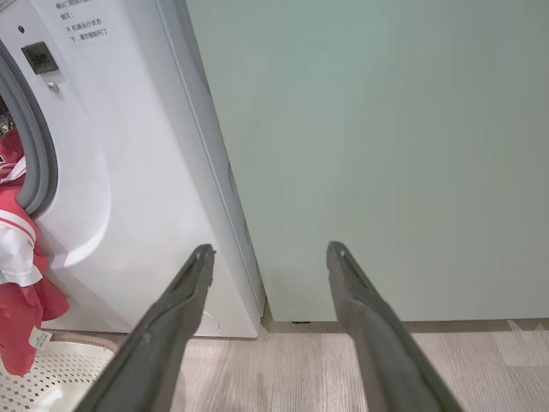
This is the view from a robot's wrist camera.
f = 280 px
Input: Is pixel (72, 224) in excess of 56 centimetres from the lens?
Output: No.
Input: Figure out whether pixel (446, 157) or pixel (175, 320) is nearer the camera.
Output: It's pixel (175, 320).
Input: How far from the camera would you say the washing machine at (130, 171) is?
Output: Around 26 centimetres.
Input: What is the depth value of pixel (321, 317)?
Output: 43 centimetres or so.
Input: Estimate how far from the lens pixel (265, 132) is.
Output: The depth is 23 centimetres.
Input: How far away does pixel (260, 61) sit from the point where this was shot?
Output: 20 centimetres or so.
